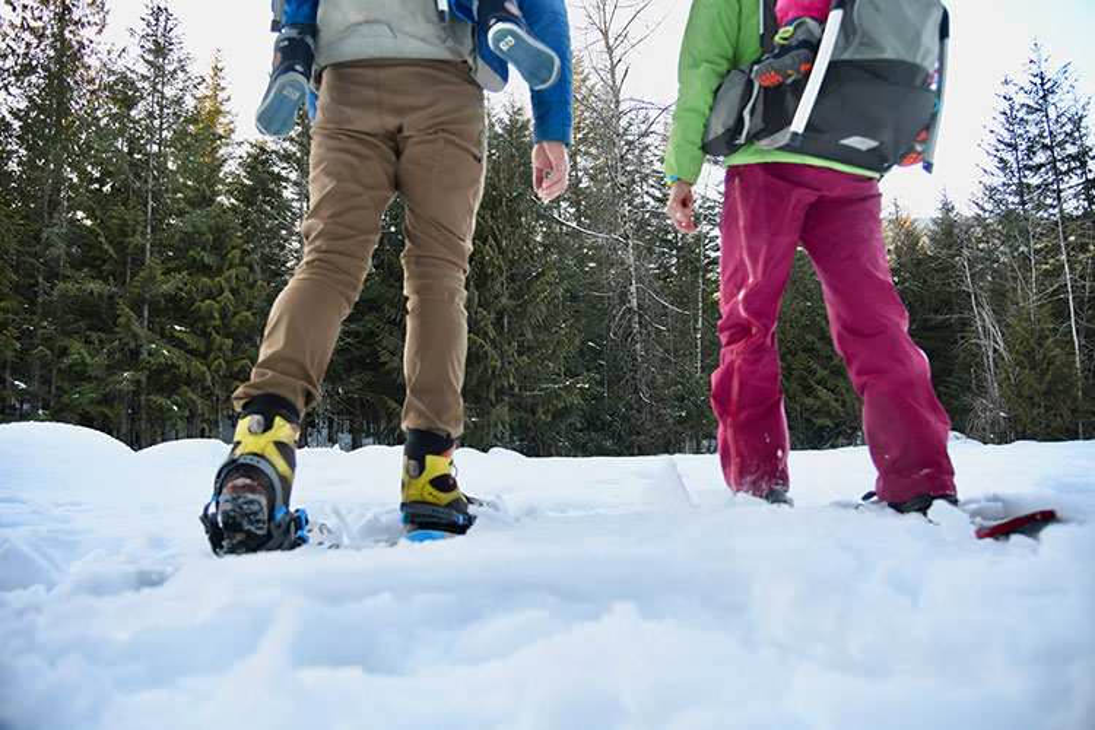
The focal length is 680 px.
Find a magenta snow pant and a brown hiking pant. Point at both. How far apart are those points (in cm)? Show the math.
Magenta snow pant: pixel (854, 329), depth ≈ 156.8 cm
Brown hiking pant: pixel (346, 221), depth ≈ 143.8 cm
Offset in the image plane ≈ 115.6 cm
Depth offset = 156.8 - 143.8 = 13.0 cm
Distance = √(offset in the image plane² + depth offset²) = √(115.6² + 13.0²) = 116.3 cm
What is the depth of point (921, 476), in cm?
142.8
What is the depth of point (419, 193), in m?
1.523
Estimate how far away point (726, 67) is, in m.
1.687
